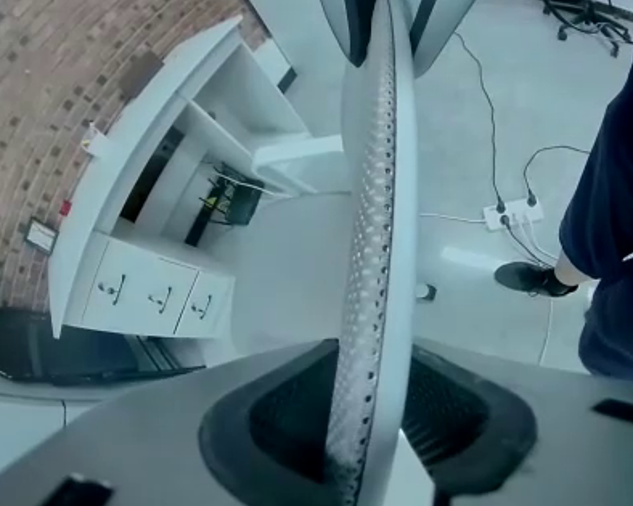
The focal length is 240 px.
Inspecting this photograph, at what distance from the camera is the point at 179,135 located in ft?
3.622

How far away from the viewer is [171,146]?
1.125 metres

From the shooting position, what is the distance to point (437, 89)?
95.9 cm

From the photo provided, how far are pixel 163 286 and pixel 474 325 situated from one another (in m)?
1.106

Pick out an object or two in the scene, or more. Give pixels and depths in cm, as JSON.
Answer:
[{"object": "power strip", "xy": [514, 212], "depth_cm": 67.5}]

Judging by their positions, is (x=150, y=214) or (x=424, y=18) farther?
(x=150, y=214)

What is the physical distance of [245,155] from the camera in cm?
97.6

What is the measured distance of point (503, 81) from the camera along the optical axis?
0.800m

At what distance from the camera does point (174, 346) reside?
1.316m

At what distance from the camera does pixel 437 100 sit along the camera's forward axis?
946 mm

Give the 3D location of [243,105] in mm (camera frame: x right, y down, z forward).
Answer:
(-408, -760, 1132)

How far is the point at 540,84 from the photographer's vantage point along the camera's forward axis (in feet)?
2.303

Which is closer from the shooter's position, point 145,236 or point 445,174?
point 445,174

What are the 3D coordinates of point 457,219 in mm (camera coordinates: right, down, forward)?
(518, -118, 795)

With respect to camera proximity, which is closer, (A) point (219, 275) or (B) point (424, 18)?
(B) point (424, 18)

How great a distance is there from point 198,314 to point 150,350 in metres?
0.393

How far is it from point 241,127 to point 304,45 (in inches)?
26.88

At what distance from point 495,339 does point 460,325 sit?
128 millimetres
